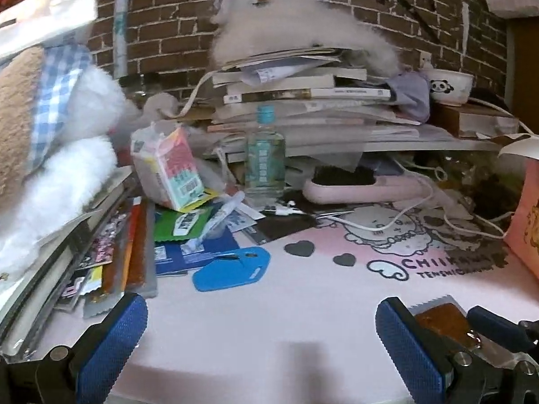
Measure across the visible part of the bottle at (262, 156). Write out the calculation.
Actual size ~ 4.8 cm
Opposite edges: (246, 156), (284, 156)
Size in the image = 284 - 246 = 38 px
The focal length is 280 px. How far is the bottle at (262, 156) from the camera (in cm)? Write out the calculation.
Depth = focal length * actual size / size in the image = 280 * 4.8 / 38 = 35.4 cm
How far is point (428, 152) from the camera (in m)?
0.425
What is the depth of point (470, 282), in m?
0.198
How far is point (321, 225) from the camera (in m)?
0.290
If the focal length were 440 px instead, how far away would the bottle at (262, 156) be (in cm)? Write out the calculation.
Depth = focal length * actual size / size in the image = 440 * 4.8 / 38 = 55.6 cm
